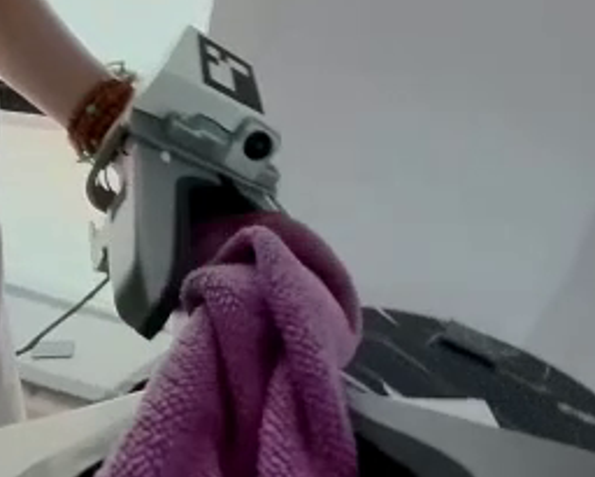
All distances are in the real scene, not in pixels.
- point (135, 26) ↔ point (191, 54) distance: 93.1 cm.
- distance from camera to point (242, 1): 61.7 cm.
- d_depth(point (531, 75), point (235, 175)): 50.1 cm.
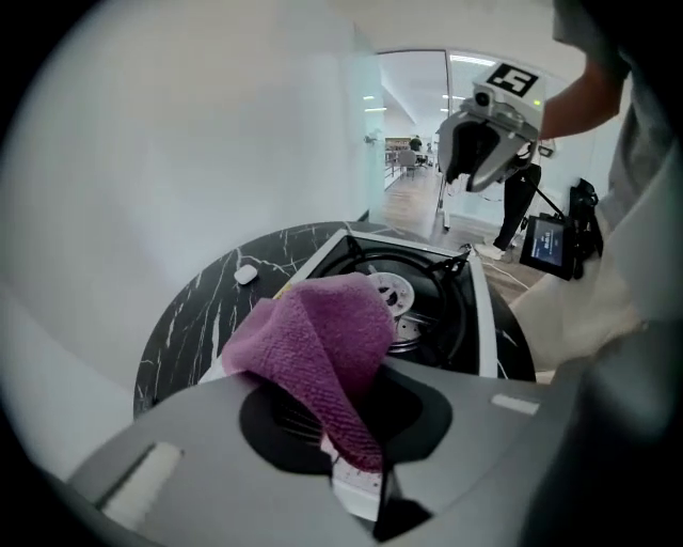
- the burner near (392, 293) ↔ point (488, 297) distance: 12.6 cm.
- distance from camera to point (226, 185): 56.5 cm.
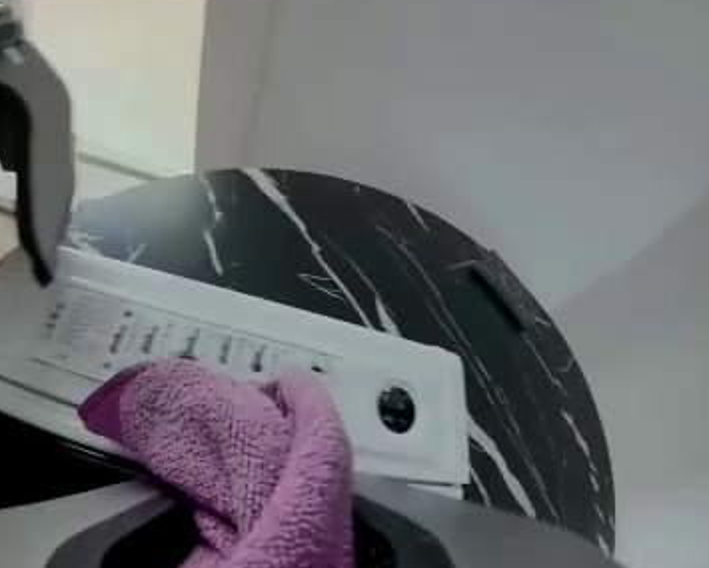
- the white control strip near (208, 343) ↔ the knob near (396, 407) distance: 9.5 cm.
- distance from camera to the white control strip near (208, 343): 11.6 cm.
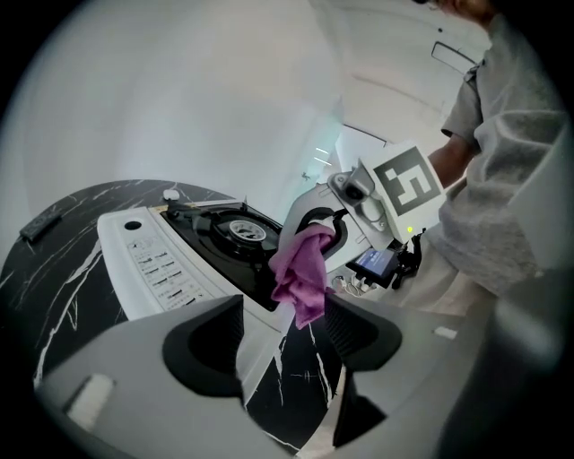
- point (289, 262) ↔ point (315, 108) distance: 184.2 cm.
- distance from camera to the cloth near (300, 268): 12.6 cm.
